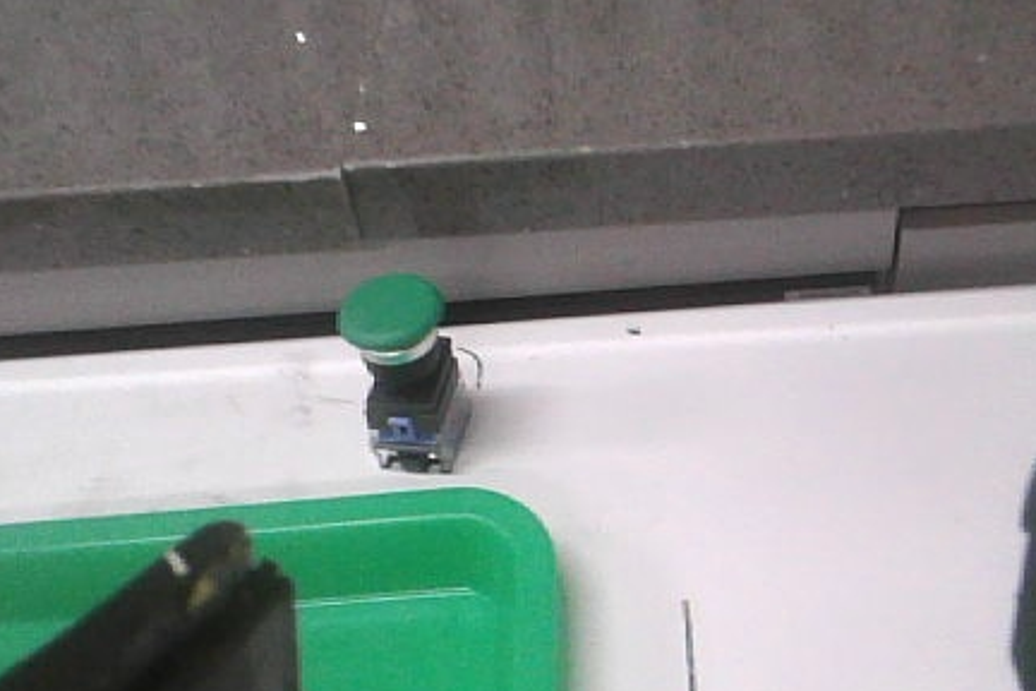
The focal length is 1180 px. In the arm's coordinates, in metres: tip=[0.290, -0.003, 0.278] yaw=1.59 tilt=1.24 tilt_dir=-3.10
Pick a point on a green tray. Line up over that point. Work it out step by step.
Green tray: pixel (428, 591)
Going straight down, the gripper lands: below the picture
Error right in the picture ~ -0.098 m
Error up in the picture ~ 0.182 m
Picture right, in the arm's axes = (cos(yaw), sin(yaw)) = (cos(1.59), sin(1.59)) = (-0.019, 1.000)
Picture up, in the arm's axes = (-sin(yaw), cos(yaw)) = (-1.000, -0.019)
Move = error right * picture right + error up * picture up = -0.098 * (-0.019, 1.000) + 0.182 * (-1.000, -0.019) = (-0.180, -0.101) m
Goal = tip + move = (0.290, -0.003) + (-0.180, -0.101) = (0.110, -0.104) m
Length of the move = sqrt((-0.180)**2 + (-0.101)**2) = 0.206 m
Lined up before moving (within 0.02 m)? 0.206 >= 0.02, so no
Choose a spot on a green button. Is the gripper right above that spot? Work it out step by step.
Green button: pixel (392, 313)
Going straight down, the gripper lands: below the picture
Error right in the picture ~ -0.103 m
Error up in the picture ~ 0.249 m
Picture right, in the arm's axes = (cos(yaw), sin(yaw)) = (cos(1.59), sin(1.59)) = (-0.019, 1.000)
Picture up, in the arm's axes = (-sin(yaw), cos(yaw)) = (-1.000, -0.019)
Move = error right * picture right + error up * picture up = -0.103 * (-0.019, 1.000) + 0.249 * (-1.000, -0.019) = (-0.247, -0.108) m
Goal = tip + move = (0.290, -0.003) + (-0.247, -0.108) = (0.043, -0.111) m
Length of the move = sqrt((-0.247)**2 + (-0.108)**2) = 0.270 m
Lined up (within 0.02 m)? 0.270 >= 0.02, so no
